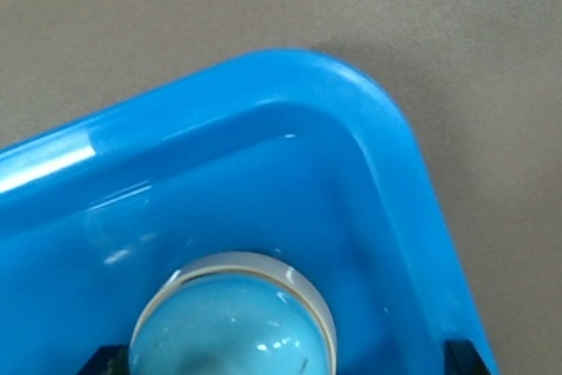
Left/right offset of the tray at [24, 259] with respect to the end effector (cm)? left 8.7 centimeters
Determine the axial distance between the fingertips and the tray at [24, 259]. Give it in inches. 0.5 inches
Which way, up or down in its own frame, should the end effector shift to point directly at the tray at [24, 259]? up
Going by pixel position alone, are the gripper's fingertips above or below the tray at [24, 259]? below
